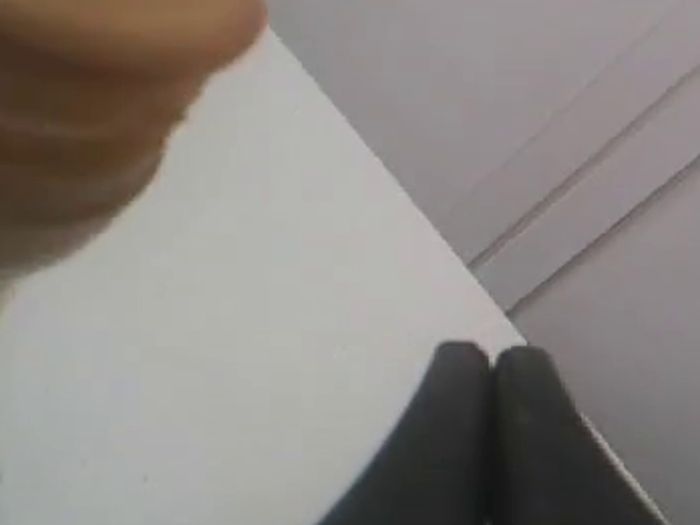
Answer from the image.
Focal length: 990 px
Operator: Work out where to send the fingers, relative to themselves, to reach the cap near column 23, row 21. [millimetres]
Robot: 38 mm to the left, 54 mm up and 21 mm back
